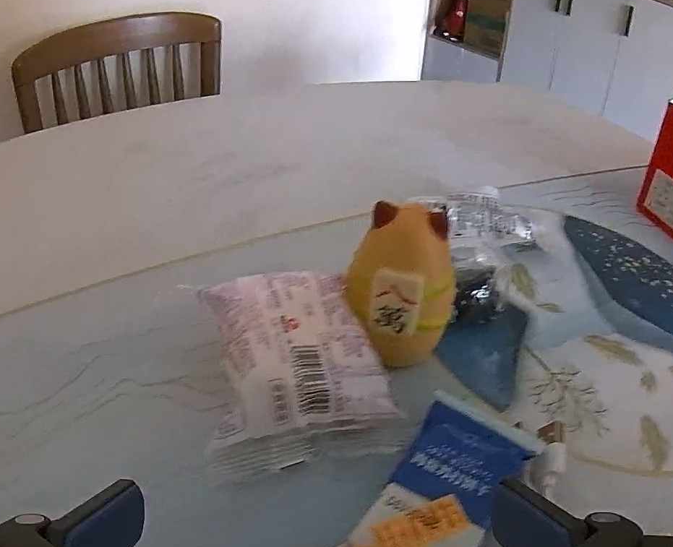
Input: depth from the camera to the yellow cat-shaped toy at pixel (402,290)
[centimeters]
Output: 21.6 centimeters.
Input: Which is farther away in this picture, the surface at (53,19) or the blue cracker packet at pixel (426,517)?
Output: The surface at (53,19).
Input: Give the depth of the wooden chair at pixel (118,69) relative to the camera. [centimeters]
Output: 101.3 centimeters.
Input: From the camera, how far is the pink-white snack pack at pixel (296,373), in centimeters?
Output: 19.7 centimeters.
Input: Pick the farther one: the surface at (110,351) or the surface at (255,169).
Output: The surface at (255,169).
